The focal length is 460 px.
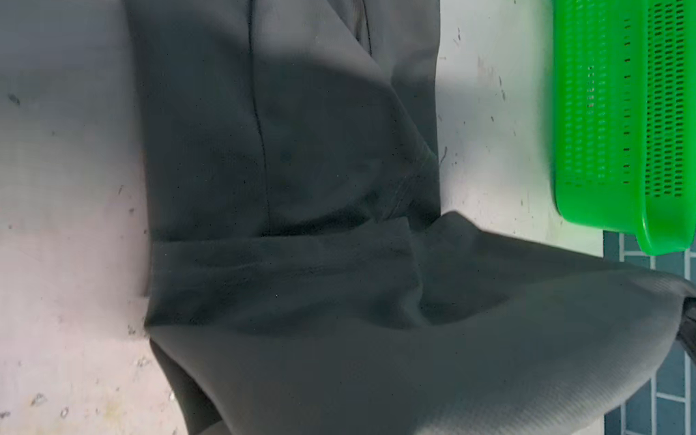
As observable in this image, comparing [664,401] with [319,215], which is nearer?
[319,215]

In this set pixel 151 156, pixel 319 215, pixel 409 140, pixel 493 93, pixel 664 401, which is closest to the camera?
pixel 151 156

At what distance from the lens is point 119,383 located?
0.206 metres

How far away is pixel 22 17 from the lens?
0.606 ft

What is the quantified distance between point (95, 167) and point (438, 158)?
0.818 feet

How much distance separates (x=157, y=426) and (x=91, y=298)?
6.5 cm

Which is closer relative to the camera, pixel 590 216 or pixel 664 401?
pixel 590 216

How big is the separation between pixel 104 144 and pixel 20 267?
0.180 ft

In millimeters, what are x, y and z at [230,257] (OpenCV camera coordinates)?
(-57, 19, 229)

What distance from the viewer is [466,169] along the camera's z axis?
401mm

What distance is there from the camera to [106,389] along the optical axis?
7.96 inches

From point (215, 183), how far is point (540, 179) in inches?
15.65

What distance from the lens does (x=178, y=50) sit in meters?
0.221

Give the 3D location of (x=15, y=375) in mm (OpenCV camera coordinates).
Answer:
(-126, 57, 181)

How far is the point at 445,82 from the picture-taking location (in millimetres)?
378

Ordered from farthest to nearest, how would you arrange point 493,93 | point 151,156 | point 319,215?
1. point 493,93
2. point 319,215
3. point 151,156

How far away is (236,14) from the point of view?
0.240 meters

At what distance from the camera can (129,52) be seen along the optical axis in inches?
8.23

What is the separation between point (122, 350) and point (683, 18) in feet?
2.323

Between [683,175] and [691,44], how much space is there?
158mm

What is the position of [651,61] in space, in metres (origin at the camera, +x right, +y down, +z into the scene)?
(0.406, -0.193, 0.593)

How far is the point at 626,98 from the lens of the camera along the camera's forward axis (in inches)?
17.51
